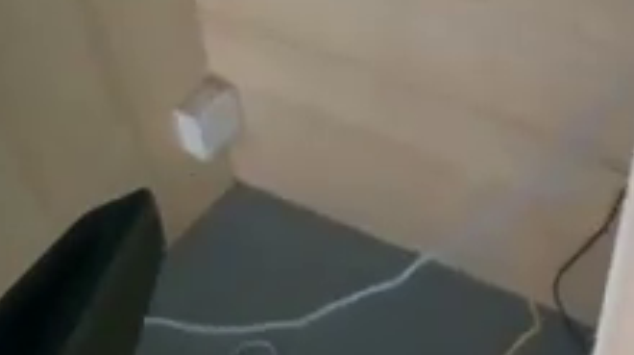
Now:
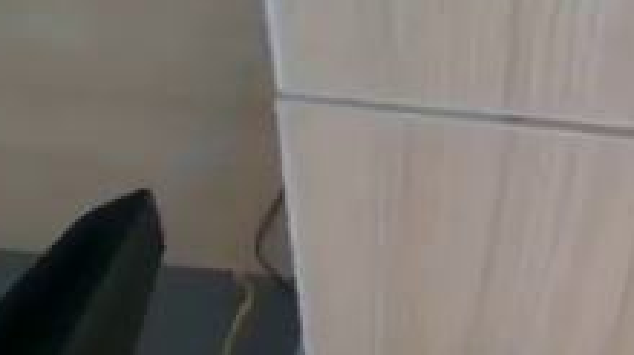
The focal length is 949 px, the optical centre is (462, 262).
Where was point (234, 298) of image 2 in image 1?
[521, 324]
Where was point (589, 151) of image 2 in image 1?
out of view
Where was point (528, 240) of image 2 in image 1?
out of view
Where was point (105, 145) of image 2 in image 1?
[447, 149]
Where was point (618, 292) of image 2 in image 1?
out of view
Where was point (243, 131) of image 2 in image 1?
[575, 168]
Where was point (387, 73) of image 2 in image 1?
out of view
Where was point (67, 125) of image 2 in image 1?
[421, 123]
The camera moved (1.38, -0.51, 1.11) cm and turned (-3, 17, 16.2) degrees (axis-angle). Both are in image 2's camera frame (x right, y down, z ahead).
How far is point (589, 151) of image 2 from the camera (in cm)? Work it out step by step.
Match in image 1: out of view, so can't triangulate
Depth by eye ≈ 42.9 cm
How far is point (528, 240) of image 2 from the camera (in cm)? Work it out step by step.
Match in image 1: out of view, so can't triangulate
Depth by eye ≈ 49.2 cm
